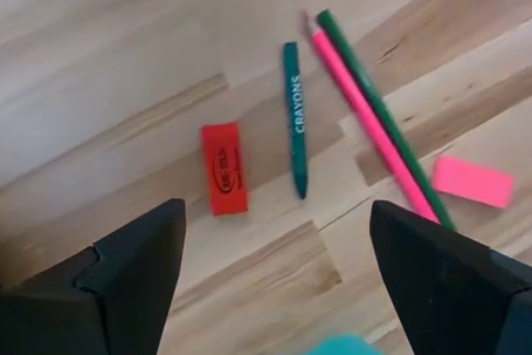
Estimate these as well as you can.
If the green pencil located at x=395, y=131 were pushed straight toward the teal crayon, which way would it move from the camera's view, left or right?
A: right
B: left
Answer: B
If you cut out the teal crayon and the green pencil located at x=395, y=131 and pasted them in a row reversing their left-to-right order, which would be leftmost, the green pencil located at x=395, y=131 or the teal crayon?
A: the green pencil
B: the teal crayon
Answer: A
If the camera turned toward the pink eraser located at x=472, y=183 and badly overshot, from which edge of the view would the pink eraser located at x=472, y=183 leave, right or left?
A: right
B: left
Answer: B
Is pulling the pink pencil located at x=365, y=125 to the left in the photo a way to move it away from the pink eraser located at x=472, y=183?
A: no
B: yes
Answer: B
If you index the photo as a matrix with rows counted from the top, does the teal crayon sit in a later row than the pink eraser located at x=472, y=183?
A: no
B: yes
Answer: A
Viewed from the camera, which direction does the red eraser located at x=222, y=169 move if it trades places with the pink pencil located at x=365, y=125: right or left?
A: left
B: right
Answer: B
